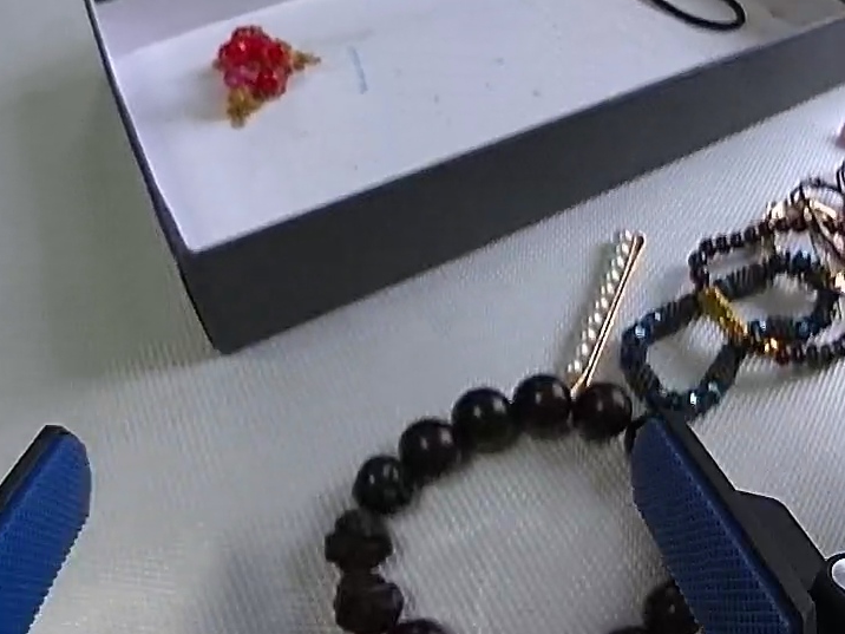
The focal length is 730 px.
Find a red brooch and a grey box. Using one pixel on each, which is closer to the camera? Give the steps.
Red brooch: at (255, 61), depth ≈ 25.4 cm
Grey box: at (261, 280), depth ≈ 17.4 cm
Depths: 17.4 < 25.4
Closer to the camera: grey box
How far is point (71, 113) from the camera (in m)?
0.270
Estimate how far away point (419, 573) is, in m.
0.147
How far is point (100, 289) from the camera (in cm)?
20.8
